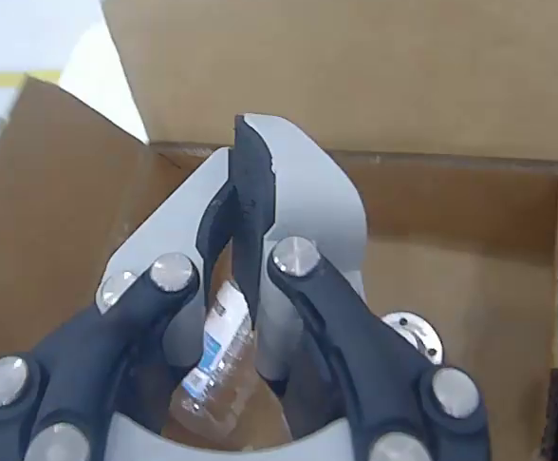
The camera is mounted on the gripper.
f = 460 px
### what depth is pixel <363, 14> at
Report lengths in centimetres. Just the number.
22.0

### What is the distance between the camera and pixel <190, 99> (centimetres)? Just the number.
31.7

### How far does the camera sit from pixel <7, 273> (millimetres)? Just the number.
284

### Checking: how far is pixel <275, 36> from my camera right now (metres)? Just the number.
0.251

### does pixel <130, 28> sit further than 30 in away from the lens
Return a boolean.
False

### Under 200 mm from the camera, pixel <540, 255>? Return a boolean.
False

